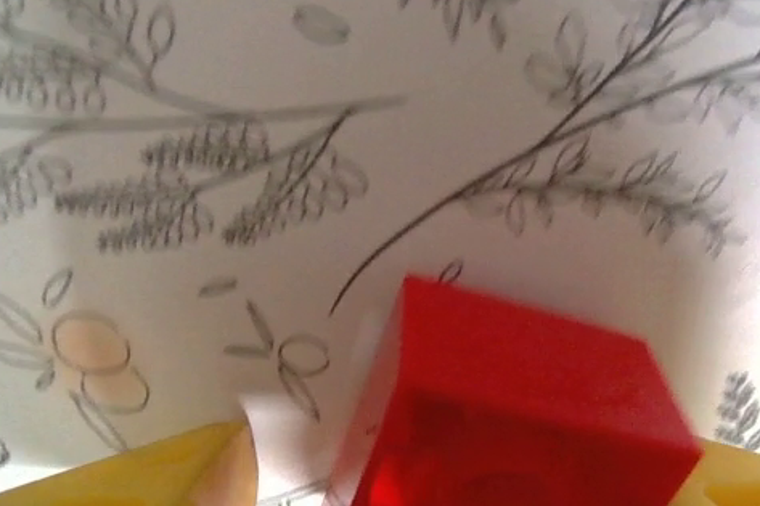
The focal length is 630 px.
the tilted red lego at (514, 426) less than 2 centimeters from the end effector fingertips No
